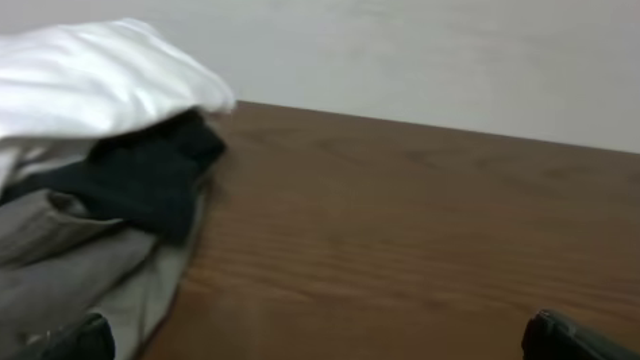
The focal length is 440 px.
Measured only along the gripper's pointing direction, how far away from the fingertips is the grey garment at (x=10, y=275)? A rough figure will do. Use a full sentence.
Measured along the approach axis, the fingertips are short of the grey garment at (x=10, y=275) by 10 cm.
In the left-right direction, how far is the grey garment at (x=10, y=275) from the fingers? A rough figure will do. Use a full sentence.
Lining my fingers up with the grey garment at (x=10, y=275) takes a sideways move of 15 cm left.
